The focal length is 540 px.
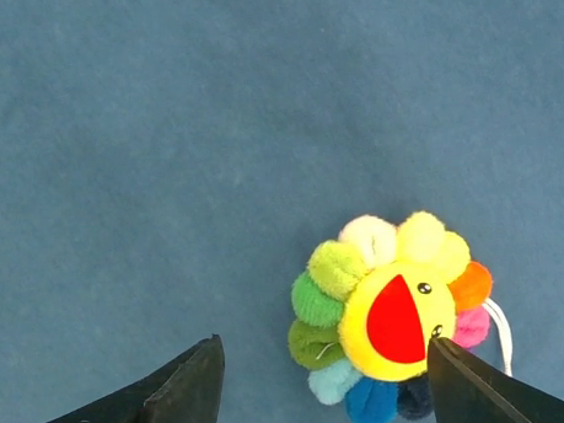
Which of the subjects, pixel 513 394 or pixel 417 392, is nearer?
pixel 513 394

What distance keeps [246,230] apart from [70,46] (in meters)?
0.078

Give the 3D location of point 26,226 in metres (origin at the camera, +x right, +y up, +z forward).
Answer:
(-0.082, -0.005, 0.179)

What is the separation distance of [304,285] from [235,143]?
51 mm

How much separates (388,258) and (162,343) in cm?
8.3

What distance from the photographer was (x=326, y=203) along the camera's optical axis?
0.177 m

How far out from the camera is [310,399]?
190mm

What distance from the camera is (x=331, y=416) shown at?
19.1 cm

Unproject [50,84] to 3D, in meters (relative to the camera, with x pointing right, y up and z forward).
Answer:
(-0.071, 0.039, 0.171)

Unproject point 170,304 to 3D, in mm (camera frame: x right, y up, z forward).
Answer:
(-37, -31, 184)

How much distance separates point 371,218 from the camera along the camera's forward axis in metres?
0.167

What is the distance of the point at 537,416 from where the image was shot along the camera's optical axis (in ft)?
0.260

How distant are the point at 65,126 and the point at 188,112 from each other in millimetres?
38

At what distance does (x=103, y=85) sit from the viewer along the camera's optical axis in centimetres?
17.1

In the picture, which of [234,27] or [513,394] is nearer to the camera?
[513,394]

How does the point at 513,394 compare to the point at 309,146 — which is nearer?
the point at 513,394

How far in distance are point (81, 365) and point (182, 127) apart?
89 millimetres

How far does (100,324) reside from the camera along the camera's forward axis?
185 millimetres

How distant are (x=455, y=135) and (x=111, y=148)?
11.1 centimetres

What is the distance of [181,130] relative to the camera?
174 millimetres

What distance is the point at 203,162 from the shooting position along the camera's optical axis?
6.90 inches
